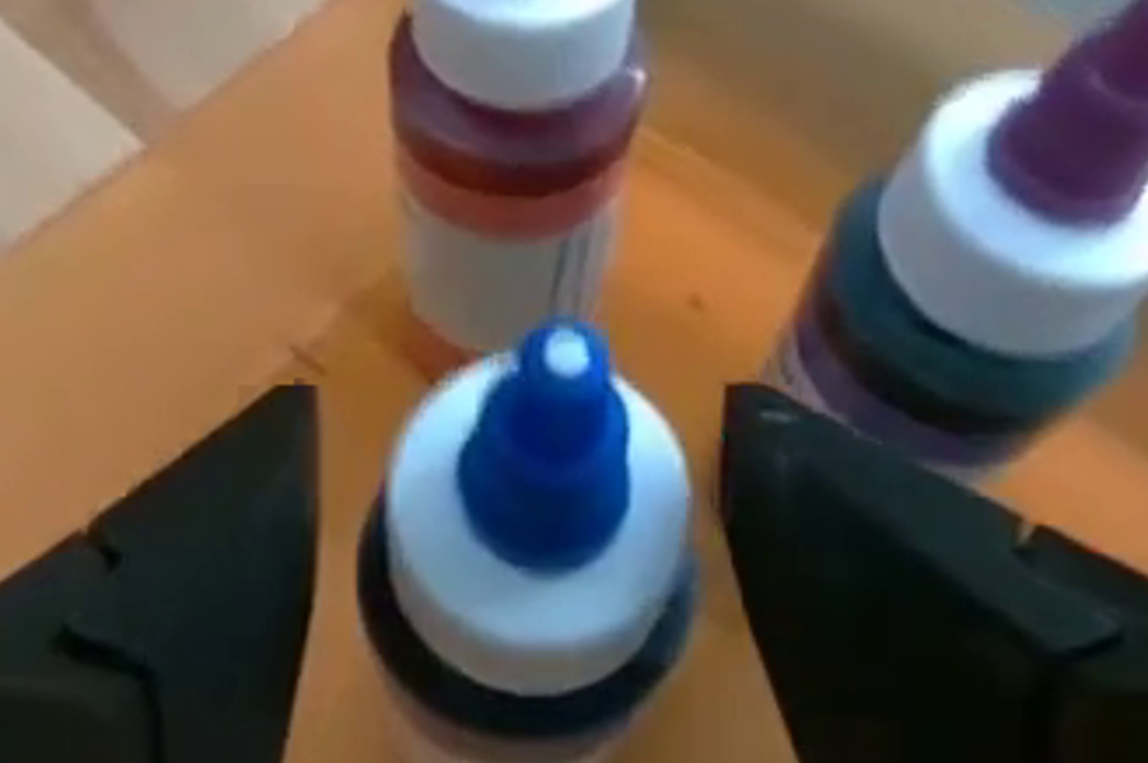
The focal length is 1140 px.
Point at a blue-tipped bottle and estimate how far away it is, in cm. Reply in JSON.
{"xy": [537, 519], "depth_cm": 9.6}
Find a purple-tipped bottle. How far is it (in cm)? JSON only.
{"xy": [1023, 267], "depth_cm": 11.3}
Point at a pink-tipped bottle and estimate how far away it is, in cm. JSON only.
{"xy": [519, 57], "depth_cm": 13.1}
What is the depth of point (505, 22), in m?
0.128
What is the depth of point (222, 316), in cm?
21.2
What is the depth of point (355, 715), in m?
0.176
